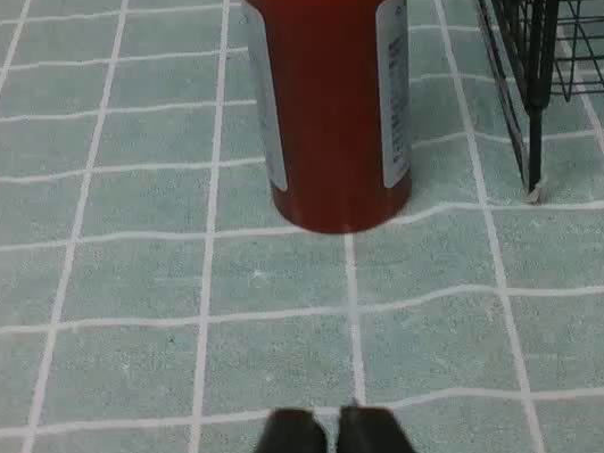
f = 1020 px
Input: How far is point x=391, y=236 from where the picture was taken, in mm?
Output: ~360 millimeters
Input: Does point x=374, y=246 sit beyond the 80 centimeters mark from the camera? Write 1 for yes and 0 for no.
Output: 0
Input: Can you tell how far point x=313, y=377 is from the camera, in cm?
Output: ~31.7 centimeters
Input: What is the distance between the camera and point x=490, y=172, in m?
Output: ~0.381 meters
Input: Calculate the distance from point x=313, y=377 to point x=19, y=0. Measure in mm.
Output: ~282 millimeters
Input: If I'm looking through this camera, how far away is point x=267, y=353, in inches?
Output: ~12.8 inches
